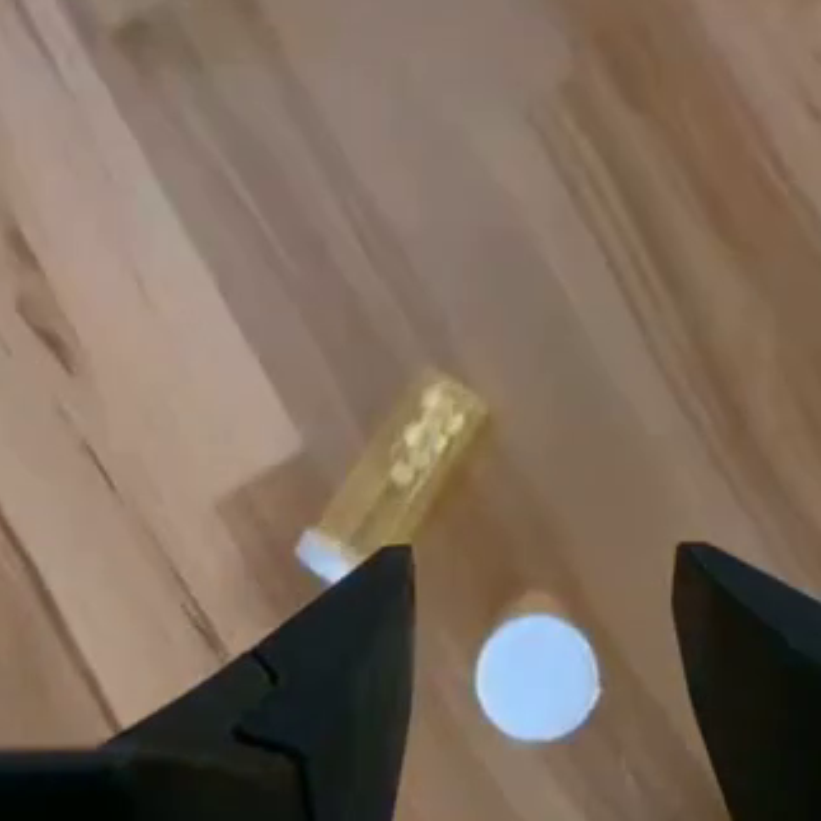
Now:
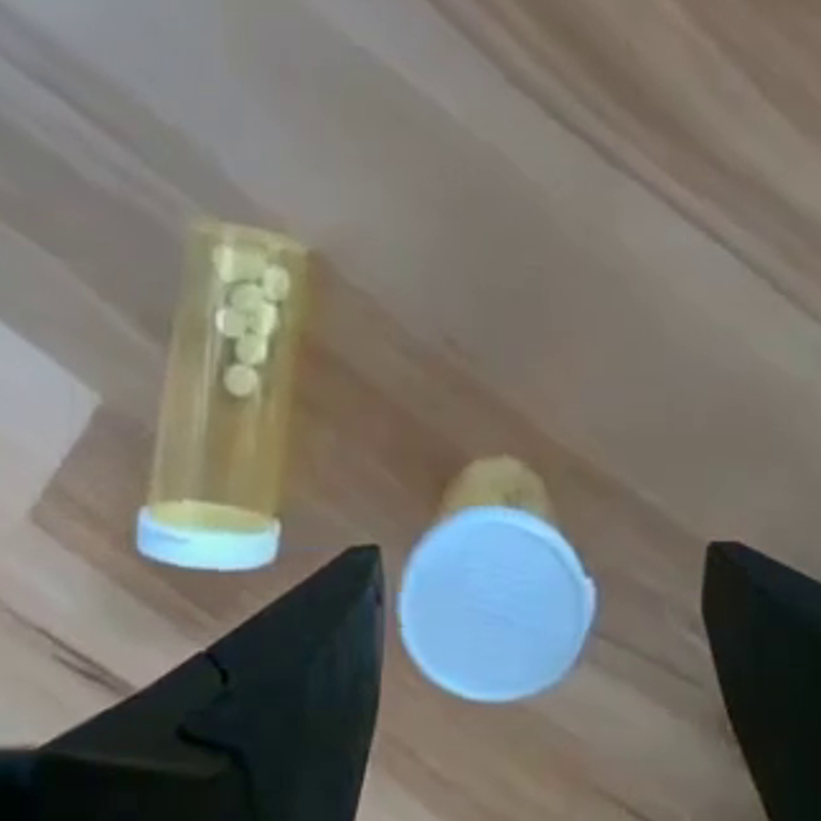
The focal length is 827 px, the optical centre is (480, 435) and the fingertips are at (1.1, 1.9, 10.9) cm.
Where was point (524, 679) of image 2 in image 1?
[543, 725]
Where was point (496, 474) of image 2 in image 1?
[546, 603]
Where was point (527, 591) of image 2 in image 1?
[559, 668]
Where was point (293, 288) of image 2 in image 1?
[463, 431]
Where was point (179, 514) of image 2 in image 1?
[332, 544]
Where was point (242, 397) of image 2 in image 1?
[400, 486]
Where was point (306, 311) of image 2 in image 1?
[465, 449]
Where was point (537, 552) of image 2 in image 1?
[570, 645]
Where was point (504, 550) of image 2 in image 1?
[550, 640]
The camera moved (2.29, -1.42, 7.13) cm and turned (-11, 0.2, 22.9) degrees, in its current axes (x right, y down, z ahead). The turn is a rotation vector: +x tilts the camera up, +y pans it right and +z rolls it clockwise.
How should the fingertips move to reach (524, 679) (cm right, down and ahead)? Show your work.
In image 1: (543, 725)
Lens distortion: small
Without the rotation = (543, 725) rotated by (11, -0.2, -22.9) degrees = (610, 516)
Shift in y = 516 − 679 = -163 px
Pixels from centre = 516 − 435 = 81 px
Depth = (focal length × move down − pixels from centre × move ahead) / shift = (827 × (-1.42) − 81 × 7.13) / (-163) = (-1174.34 − 577.53) / (-163) = -1751.87 / (-163) = 10.7 cm
Right of the camera = (x − centre x) × depth / focal length = (524 − 480) × 10.7 / 827 = 0.6 cm
Down from the camera = (y − centre y) × depth / focal length = (679 − 435) × 10.7 / 827 = 3.2 cm
From the fingertips = (right, down, depth) − fingertips = (0.6, 3.2, 10.7) − (1.1, 1.9, 10.9) = (-0.5, 1.3, -0.2) cm
Would closing now pinch that exact spot? maybe
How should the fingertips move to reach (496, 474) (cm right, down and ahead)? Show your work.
In image 1: (546, 603)
Lens distortion: small
Without the rotation = (546, 603) rotated by (11, -0.2, -22.9) degrees = (570, 409)
Shift in x = 570 − 496 = 74 px
Pixels from centre = 570 − 480 = 90 px
Depth = (focal length × move right − pixels from centre × move ahead) / shift = (827 × 2.29 − 90 × 7.13) / 74 = (1893.83 − 641.7) / 74 = 1252.13 / 74 = 16.9 cm
Right of the camera = (x − centre x) × depth / focal length = (496 − 480) × 16.9 / 827 = 0.3 cm
Down from the camera = (y − centre y) × depth / focal length = (474 − 435) × 16.9 / 827 = 0.8 cm
From the fingertips = (right, down, depth) − fingertips = (0.3, 0.8, 16.9) − (1.1, 1.9, 10.9) = (-0.8, -1.1, 6.0) cm
Would closing now pinch that exact spot? no
